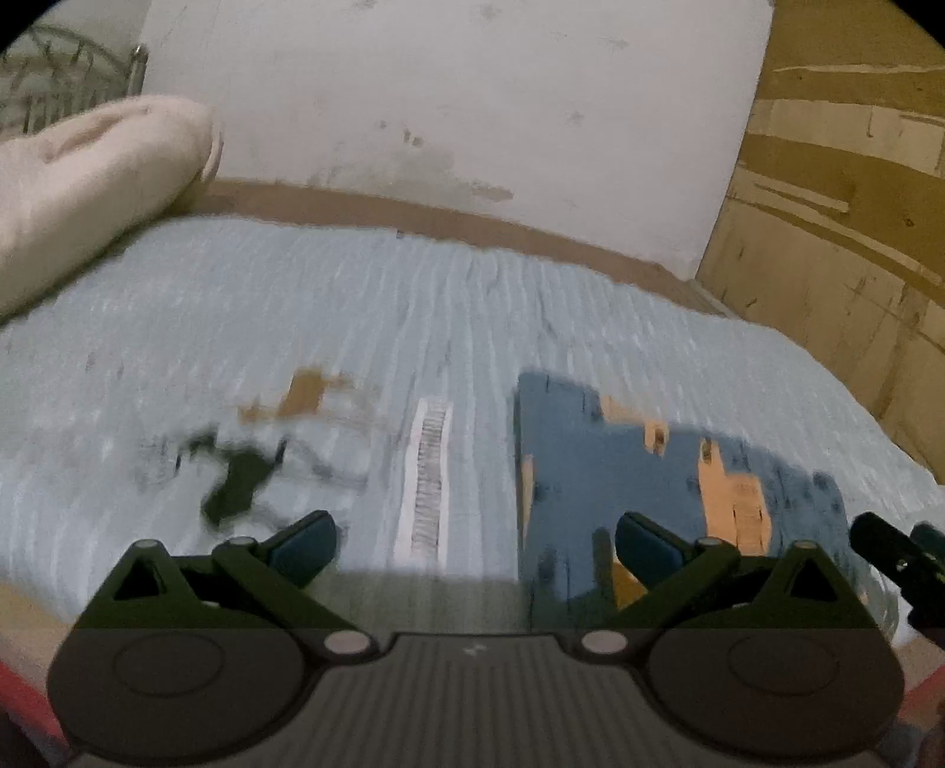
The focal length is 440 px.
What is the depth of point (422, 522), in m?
0.193
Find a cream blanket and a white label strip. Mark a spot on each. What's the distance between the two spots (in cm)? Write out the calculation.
Cream blanket: at (152, 145), depth ≈ 42.8 cm
White label strip: at (424, 507), depth ≈ 20.2 cm
Offset in the image plane ≈ 64.9 cm
Depth offset = 42.8 - 20.2 = 22.6 cm
Distance = √(offset in the image plane² + depth offset²) = √(64.9² + 22.6²) = 68.7 cm
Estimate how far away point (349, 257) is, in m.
0.513
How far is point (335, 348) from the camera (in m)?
0.314
